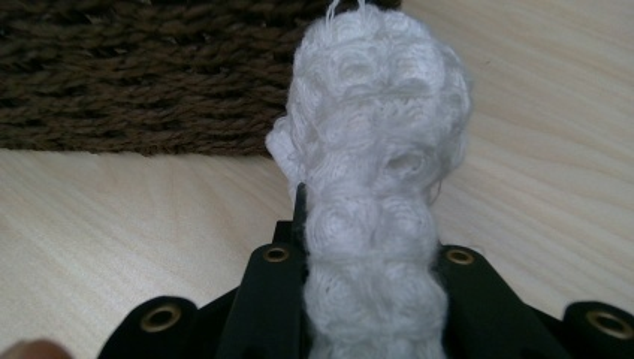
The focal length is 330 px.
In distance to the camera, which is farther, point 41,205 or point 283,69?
point 41,205

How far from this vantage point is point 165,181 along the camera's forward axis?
5.49 inches

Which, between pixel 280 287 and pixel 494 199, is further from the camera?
pixel 494 199

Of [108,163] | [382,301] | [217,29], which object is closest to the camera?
[382,301]

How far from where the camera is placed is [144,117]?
0.377 ft

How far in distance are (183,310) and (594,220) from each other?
5.94 inches

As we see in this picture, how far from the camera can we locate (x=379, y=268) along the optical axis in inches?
2.47

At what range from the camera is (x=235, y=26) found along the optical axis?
8.0cm

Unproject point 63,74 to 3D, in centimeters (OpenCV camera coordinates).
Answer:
(-7.7, -3.2, 9.8)

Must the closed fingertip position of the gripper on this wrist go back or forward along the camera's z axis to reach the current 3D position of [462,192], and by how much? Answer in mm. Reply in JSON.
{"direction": "forward", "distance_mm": 21}

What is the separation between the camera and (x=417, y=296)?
0.060 m

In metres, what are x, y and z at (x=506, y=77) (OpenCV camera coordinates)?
(0.091, -0.049, 0.156)

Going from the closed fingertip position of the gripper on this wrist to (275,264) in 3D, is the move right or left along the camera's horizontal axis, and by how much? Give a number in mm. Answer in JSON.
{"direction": "left", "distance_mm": 18}

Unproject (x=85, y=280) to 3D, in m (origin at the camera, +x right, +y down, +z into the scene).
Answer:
(-0.089, 0.039, 0.124)

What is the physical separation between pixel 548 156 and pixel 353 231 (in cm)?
12.0

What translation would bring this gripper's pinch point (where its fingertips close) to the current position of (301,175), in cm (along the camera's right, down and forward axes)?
(-1.3, -0.7, -2.5)

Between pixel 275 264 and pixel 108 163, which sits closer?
pixel 275 264

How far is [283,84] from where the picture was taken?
0.097 meters

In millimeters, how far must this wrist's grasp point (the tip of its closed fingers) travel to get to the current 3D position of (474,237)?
57

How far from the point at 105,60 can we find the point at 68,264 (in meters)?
0.085

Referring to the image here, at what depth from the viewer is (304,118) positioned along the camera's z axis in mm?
75

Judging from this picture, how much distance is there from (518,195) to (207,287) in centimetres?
12.9

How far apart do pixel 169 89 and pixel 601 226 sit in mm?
168

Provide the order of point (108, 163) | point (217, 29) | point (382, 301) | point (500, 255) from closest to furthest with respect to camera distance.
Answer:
point (382, 301) < point (217, 29) < point (500, 255) < point (108, 163)

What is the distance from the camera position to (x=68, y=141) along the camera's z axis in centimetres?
13.3

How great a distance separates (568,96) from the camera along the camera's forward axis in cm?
15.0
